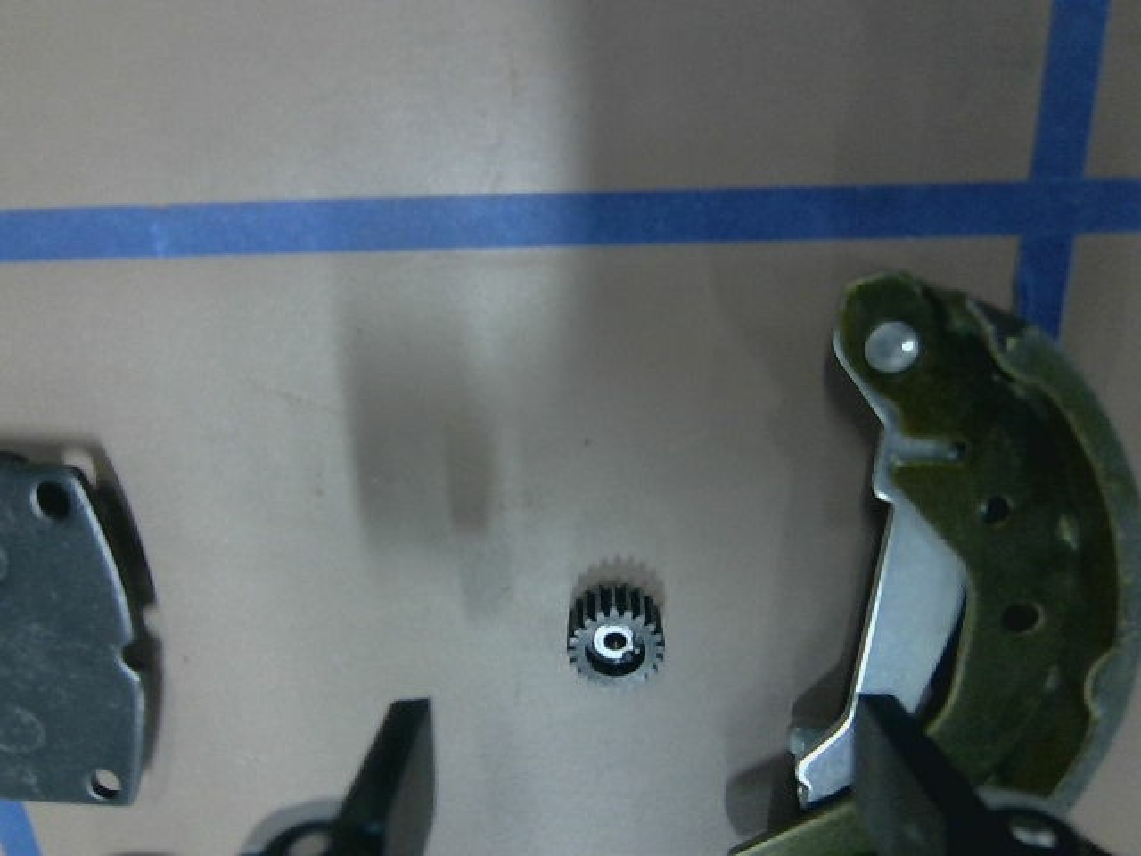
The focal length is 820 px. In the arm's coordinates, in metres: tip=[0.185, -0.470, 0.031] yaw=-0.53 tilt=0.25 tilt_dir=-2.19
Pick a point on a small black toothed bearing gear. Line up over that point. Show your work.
Small black toothed bearing gear: at (615, 642)
Where the gripper would land: (634, 659)
Gap right in the image ≈ -0.003 m
Gap up in the image ≈ 0.002 m
Image right, in the arm's axes = (cos(yaw), sin(yaw)) = (cos(-0.53), sin(-0.53)) = (0.863, -0.506)
Image up, in the arm's axes = (-sin(yaw), cos(yaw)) = (0.506, 0.863)
Move = gap right × image right + gap up × image up = -0.003 × (0.863, -0.506) + 0.002 × (0.506, 0.863) = (-0.002, 0.003) m
Target = tip + move = (0.185, -0.470) + (-0.002, 0.003) = (0.183, -0.467) m
Distance to move = √((-0.002)² + 0.003²) = 0.004 m
Lined up before the move (within 0.02 m)? 0.004 < 0.02, so yes
